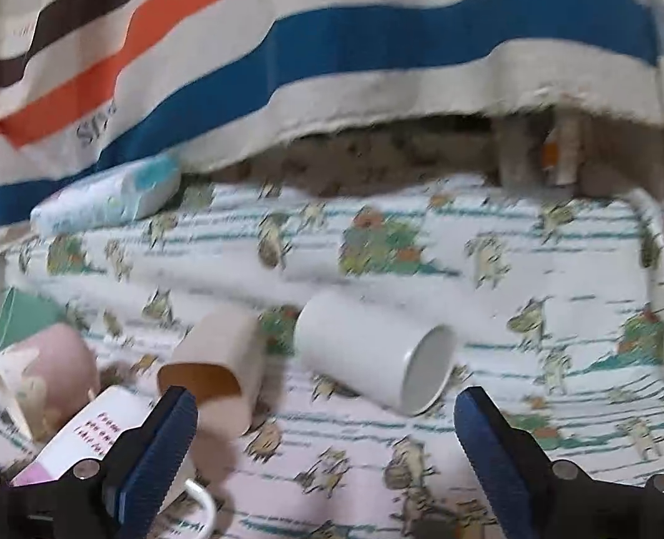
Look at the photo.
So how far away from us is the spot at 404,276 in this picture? 34.6 centimetres, roughly.
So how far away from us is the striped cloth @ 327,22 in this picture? 27.3 centimetres, roughly.
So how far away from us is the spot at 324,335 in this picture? 30.0 centimetres, roughly.
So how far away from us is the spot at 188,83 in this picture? 37.8 centimetres, roughly.
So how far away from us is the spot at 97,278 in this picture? 41.1 centimetres, roughly.
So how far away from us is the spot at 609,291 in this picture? 31.2 centimetres, roughly.
